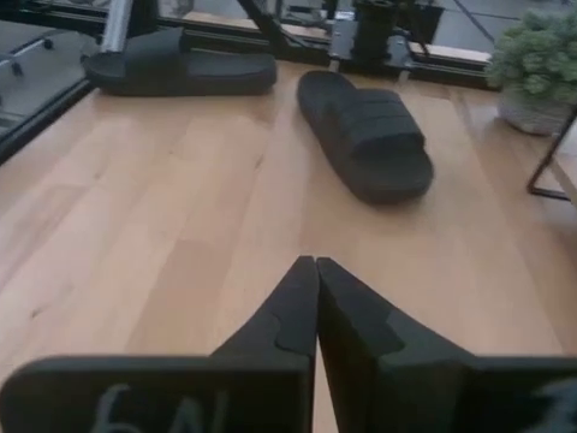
From the camera's viewpoint, the closer of the spot at pixel (381, 265) and the black slides at (366, 132) is the spot at pixel (381, 265).
The camera is separated from the spot at pixel (528, 345) by 269 mm.
Between the spot at pixel (559, 66) and the spot at pixel (416, 336), the one more in the foreground is the spot at pixel (416, 336).
In camera coordinates, the spot at pixel (152, 223) has a depth of 314 mm.
The distance separating the spot at pixel (152, 223) and the black slides at (366, 132) is roughly 202 mm.
The range from the camera to the spot at pixel (364, 72) is 592 mm.
